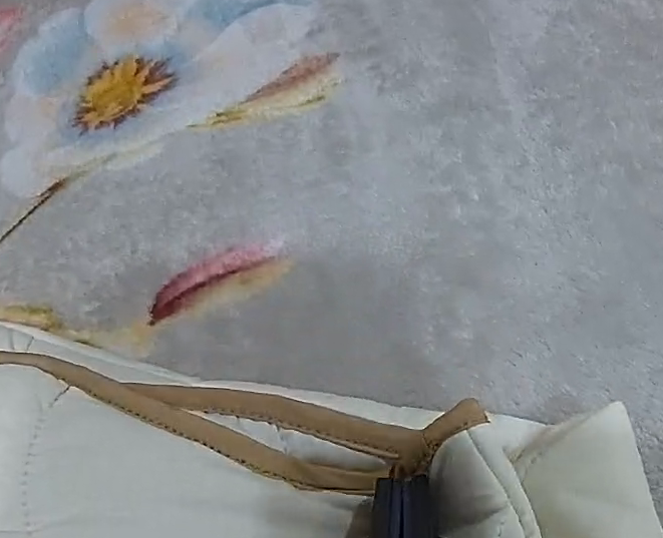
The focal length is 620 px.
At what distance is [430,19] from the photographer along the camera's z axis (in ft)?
0.761

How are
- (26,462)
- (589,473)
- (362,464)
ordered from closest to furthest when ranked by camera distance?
1. (589,473)
2. (362,464)
3. (26,462)

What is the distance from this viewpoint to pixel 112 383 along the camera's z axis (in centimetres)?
15.8

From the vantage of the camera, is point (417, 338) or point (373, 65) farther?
point (373, 65)

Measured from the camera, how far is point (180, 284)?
18.2 cm

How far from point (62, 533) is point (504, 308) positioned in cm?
12.2

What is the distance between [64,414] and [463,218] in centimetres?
12.2

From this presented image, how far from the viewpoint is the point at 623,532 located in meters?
0.096

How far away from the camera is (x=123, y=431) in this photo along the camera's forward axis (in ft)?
0.487

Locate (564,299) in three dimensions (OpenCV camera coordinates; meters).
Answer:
(0.056, 0.007, 0.142)

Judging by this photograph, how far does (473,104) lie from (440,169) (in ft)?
0.104

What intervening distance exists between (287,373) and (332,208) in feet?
0.182

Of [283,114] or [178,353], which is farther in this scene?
[283,114]

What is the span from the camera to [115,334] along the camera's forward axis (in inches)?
7.00

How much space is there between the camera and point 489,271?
153 mm

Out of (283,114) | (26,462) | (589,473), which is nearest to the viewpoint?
(589,473)

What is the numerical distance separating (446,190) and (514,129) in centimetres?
3.2

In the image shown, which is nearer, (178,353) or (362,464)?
(362,464)

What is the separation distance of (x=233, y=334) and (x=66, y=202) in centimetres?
11.3

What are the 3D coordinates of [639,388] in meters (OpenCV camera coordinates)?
(0.067, 0.025, 0.121)

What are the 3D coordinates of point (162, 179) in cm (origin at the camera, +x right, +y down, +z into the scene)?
(-6.1, -3.3, 21.9)

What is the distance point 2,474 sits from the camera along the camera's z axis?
0.486ft

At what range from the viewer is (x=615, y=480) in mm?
104
